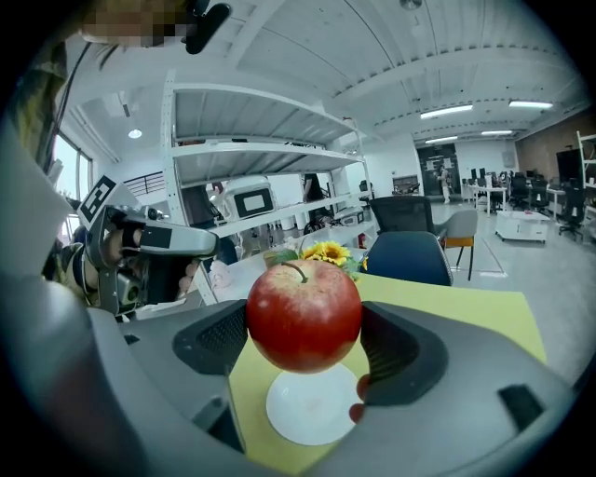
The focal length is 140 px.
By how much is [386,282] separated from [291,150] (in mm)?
941

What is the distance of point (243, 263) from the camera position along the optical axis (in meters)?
1.18

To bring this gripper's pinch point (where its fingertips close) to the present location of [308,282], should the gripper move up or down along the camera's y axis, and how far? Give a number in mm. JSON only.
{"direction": "up", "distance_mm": 24}

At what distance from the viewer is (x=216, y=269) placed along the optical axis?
766mm

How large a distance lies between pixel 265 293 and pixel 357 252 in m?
2.21

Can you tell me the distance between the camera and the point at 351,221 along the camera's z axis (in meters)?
1.72

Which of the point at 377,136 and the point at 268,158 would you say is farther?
the point at 377,136

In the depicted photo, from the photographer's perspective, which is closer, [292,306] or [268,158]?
[292,306]

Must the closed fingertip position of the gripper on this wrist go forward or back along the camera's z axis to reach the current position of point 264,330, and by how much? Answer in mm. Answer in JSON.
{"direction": "back", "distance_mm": 38}

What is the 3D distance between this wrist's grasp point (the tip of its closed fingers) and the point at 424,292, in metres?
0.42

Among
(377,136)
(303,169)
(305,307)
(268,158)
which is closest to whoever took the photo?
(305,307)

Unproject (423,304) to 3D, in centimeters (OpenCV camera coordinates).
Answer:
(31.1, 18.0, 27.3)

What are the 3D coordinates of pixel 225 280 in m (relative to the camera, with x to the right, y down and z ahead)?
(-0.477, 0.292, 0.795)

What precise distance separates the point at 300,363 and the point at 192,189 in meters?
1.41

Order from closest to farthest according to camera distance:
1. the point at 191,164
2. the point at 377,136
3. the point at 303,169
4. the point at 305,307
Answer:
the point at 305,307, the point at 191,164, the point at 303,169, the point at 377,136

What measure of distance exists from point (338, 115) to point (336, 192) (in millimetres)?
1796

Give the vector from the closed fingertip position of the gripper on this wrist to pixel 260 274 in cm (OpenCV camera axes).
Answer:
(-27.7, 21.9, 80.8)

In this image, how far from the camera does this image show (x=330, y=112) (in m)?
2.18

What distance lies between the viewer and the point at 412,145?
3437mm

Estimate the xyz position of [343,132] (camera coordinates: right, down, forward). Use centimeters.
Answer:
(53.7, -133.1, 157.7)

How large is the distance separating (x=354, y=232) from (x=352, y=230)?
76mm

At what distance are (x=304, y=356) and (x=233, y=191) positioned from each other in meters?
0.88

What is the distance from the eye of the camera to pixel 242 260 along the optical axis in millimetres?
1264

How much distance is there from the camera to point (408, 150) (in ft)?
11.74

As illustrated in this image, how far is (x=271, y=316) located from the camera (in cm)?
6.9

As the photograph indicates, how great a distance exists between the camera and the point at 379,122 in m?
3.02
